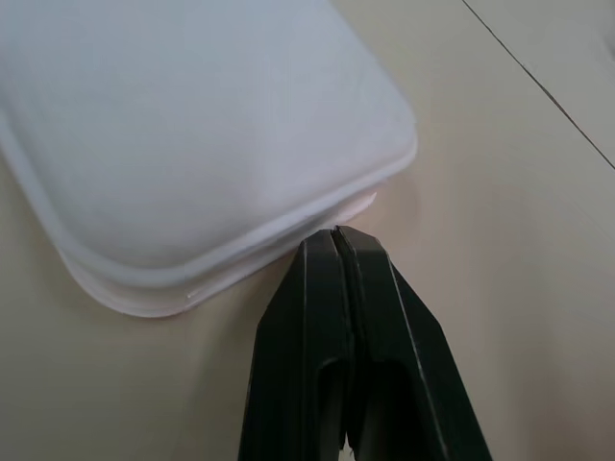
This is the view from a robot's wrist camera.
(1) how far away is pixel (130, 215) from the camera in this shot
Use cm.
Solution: 6.8 centimetres
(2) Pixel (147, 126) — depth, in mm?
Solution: 77 millimetres
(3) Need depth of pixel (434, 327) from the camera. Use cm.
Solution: 6.2 centimetres
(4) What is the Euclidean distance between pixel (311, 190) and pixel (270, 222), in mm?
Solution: 12 millimetres
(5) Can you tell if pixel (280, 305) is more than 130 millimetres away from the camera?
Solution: no
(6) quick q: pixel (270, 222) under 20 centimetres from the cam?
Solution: yes
